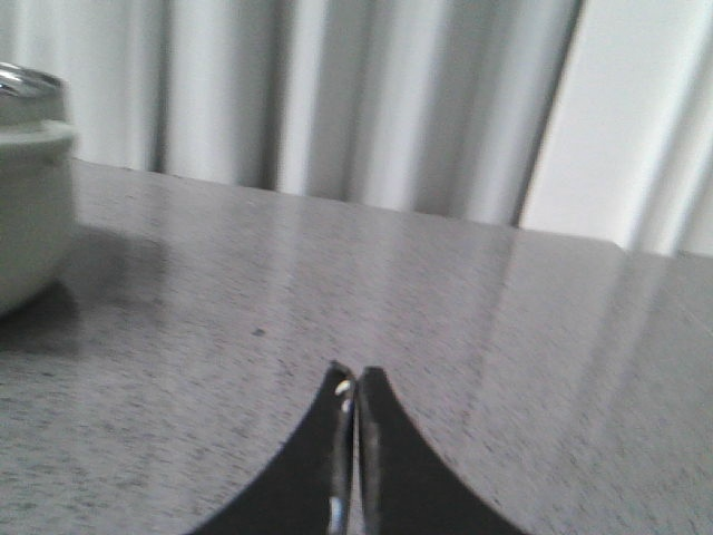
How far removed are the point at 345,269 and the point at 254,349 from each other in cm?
15.9

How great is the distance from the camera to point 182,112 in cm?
66.6

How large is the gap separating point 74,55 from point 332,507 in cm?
71.2

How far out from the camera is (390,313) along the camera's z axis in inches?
16.02

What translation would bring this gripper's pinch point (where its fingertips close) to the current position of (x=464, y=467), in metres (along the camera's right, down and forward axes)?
(0.049, 0.069, 0.146)

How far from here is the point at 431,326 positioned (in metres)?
0.40

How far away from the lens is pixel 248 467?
0.797ft

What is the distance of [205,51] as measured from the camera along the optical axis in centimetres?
63.1

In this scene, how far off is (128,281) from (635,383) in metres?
0.36

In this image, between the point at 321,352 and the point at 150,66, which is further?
the point at 150,66

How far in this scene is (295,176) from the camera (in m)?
0.69

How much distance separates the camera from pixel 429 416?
29.6 centimetres

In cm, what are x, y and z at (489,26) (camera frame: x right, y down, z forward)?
(14.9, -26.5, 63.5)

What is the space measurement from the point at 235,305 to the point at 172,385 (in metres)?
0.10

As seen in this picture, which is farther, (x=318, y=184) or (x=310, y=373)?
(x=318, y=184)

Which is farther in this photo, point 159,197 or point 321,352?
point 159,197

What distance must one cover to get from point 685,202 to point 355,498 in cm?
68.7

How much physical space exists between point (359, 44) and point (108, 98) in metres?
0.31

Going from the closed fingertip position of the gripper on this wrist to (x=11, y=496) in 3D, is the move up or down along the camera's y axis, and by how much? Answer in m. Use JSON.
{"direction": "down", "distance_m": 0.061}

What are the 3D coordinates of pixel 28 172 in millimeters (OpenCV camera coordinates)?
(-171, -43, 282)

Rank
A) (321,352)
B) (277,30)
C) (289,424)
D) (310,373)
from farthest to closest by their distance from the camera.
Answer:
(277,30), (321,352), (310,373), (289,424)

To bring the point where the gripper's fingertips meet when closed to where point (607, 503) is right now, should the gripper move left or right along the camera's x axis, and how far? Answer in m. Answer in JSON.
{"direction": "right", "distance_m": 0.113}

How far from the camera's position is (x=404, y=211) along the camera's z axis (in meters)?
0.70

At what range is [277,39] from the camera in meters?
0.66

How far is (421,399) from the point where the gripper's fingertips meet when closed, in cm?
20.1

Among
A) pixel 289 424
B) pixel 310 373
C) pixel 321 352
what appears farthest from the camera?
pixel 321 352

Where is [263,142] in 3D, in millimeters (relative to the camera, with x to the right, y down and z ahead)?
(-126, -146, 703)
